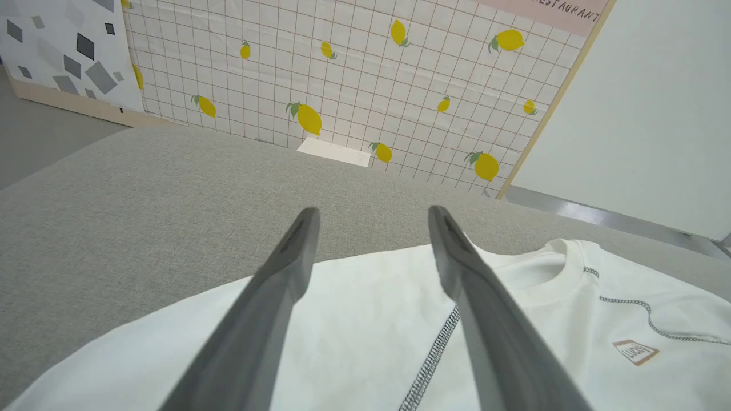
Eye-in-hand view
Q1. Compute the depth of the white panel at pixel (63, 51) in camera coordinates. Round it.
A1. 83 cm

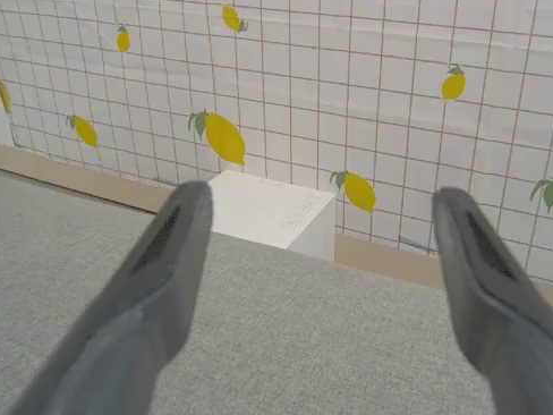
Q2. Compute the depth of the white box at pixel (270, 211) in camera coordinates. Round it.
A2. 88 cm

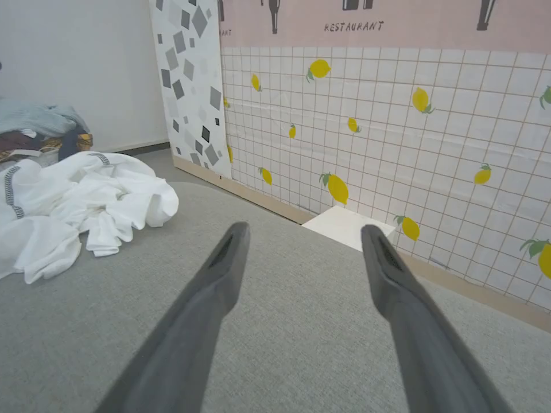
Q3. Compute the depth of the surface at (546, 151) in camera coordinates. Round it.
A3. 52 cm

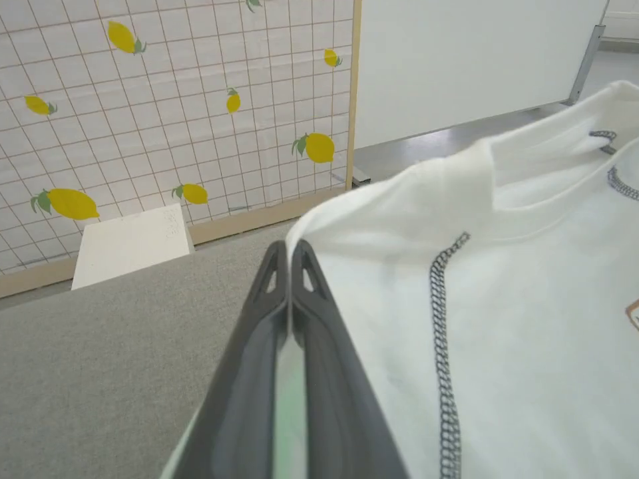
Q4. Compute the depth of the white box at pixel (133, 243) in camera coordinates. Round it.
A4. 64 cm

